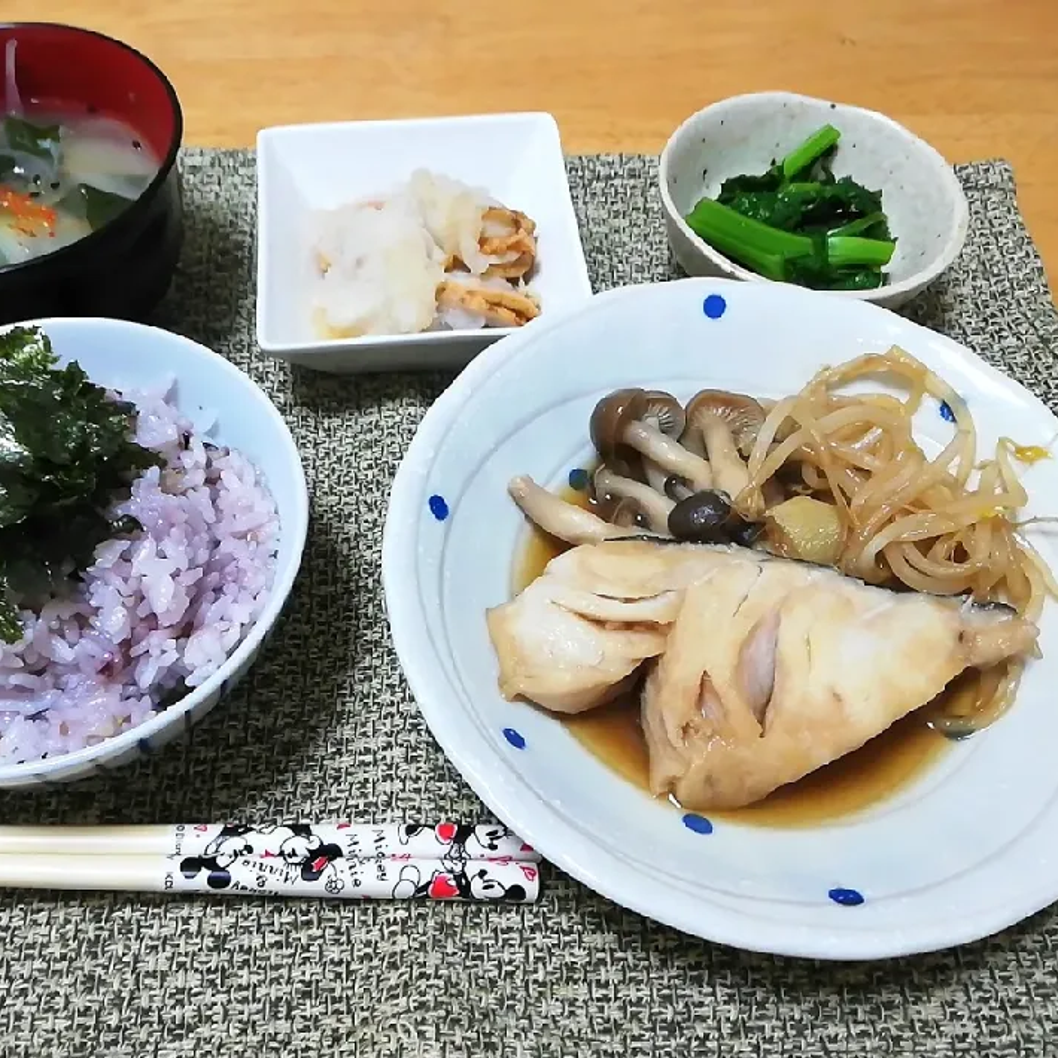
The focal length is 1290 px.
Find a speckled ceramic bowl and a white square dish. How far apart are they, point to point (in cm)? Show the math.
Speckled ceramic bowl: pixel (856, 155), depth ≈ 39.5 cm
White square dish: pixel (386, 169), depth ≈ 41.3 cm
Gap across the image ≈ 14.4 cm
Depth gap = 41.3 − 39.5 = 1.8 cm
Straight-line distance = √(gap across the image² + depth gap²) = √(14.4² + 1.8²) = 14.5 cm
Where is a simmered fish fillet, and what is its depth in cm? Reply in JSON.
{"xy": [748, 656], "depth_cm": 28.2}
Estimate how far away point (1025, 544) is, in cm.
30.3
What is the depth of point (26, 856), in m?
0.283
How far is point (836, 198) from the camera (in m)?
0.387
